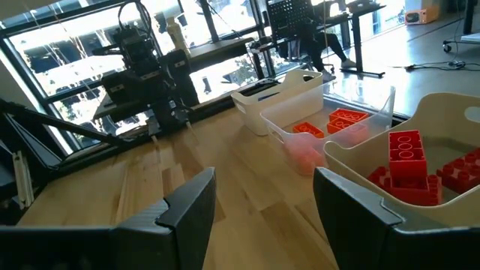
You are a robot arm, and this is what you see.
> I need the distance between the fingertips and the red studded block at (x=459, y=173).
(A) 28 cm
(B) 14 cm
(A) 28 cm
